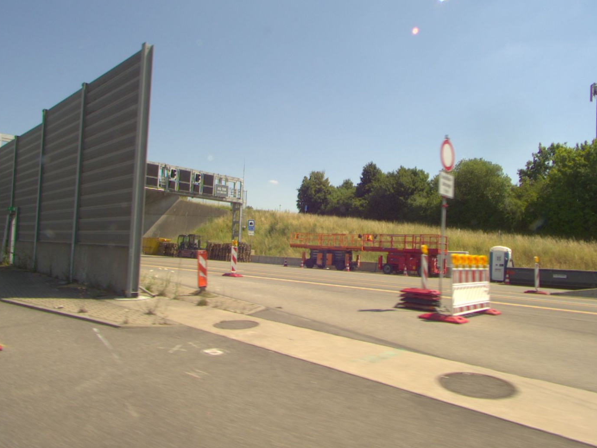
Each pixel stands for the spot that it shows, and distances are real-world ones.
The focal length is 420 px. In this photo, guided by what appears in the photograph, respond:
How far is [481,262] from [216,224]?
3712 centimetres

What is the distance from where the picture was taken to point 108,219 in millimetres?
11200

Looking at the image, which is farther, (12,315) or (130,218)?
(130,218)

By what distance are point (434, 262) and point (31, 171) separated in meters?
24.3

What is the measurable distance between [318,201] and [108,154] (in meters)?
68.6

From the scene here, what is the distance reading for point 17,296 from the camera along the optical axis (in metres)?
9.29

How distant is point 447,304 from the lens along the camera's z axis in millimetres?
11195

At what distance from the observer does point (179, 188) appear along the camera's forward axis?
143 feet

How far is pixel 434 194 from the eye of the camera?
62.6 metres

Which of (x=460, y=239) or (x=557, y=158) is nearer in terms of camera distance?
(x=460, y=239)

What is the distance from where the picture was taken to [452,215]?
2292 inches

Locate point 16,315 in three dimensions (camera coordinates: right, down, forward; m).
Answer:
(-4.95, 1.54, 7.53)

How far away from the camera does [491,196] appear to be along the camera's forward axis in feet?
173

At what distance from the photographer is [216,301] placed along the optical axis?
944cm

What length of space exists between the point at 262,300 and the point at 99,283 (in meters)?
4.49

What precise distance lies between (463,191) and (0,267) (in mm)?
53759

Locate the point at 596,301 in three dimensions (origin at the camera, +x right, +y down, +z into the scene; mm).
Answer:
(11108, 2769, 15621)

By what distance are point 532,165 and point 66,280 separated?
60350 millimetres

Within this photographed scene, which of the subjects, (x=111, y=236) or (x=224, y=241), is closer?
(x=111, y=236)

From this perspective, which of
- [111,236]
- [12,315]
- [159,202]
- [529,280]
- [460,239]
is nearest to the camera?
[12,315]

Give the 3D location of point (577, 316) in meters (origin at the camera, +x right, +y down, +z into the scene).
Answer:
(6.57, 2.10, 9.89)

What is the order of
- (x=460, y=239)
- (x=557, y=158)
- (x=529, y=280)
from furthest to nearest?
(x=557, y=158)
(x=460, y=239)
(x=529, y=280)

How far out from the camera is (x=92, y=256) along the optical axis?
11709mm
